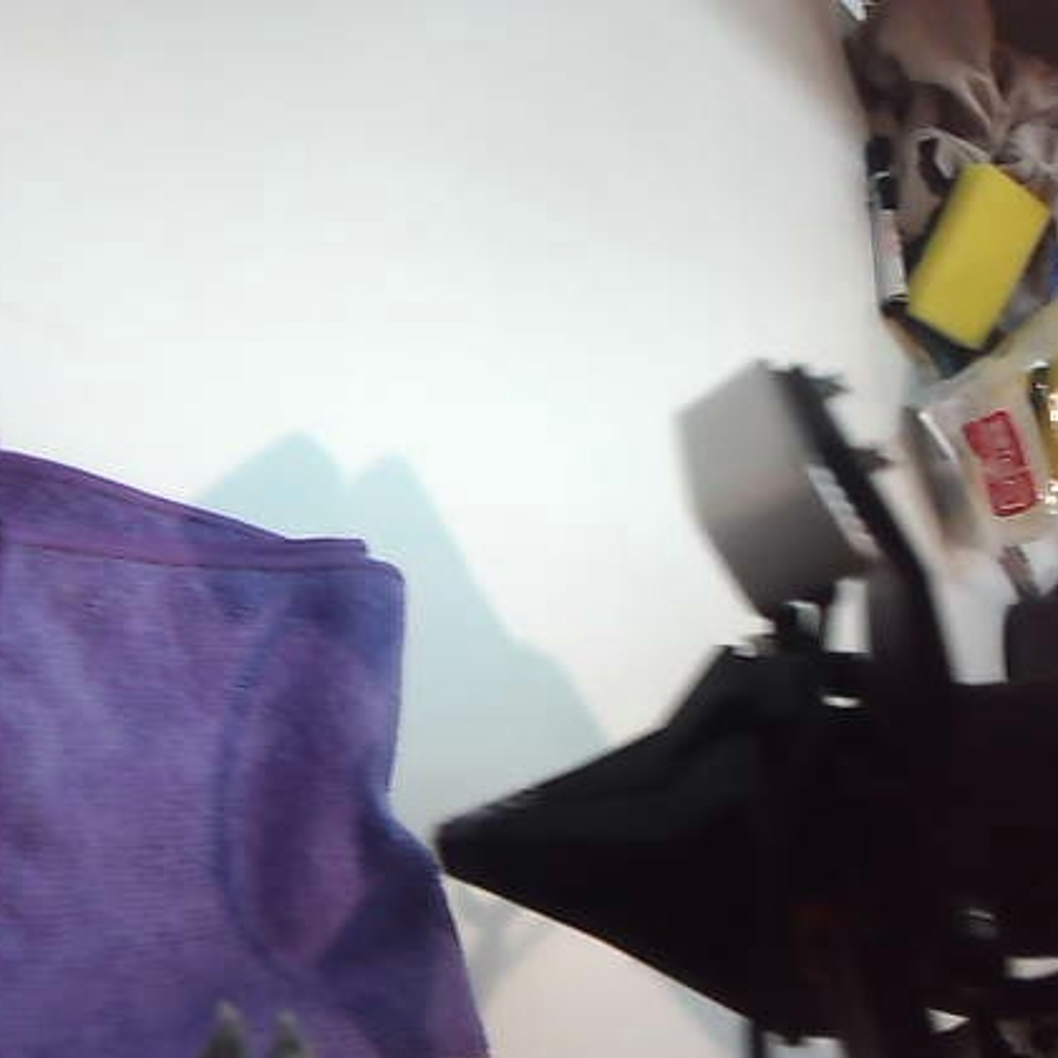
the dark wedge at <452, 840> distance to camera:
27.2 centimeters.
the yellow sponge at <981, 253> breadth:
7.3 centimeters.
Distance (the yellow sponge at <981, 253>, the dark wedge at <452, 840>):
70.9 centimeters.
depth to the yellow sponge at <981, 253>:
78.0 centimeters.
